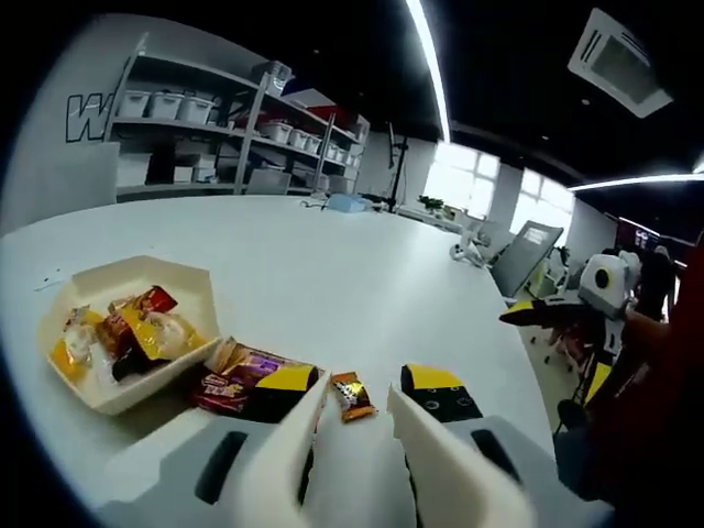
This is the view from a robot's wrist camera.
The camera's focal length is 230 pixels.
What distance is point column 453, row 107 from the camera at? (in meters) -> 3.29 m
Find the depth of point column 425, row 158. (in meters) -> 4.95 m
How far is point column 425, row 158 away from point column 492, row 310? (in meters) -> 5.43 m
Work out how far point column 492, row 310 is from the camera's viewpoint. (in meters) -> 0.38 m
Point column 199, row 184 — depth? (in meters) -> 1.63 m
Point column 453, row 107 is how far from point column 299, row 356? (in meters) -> 4.67 m
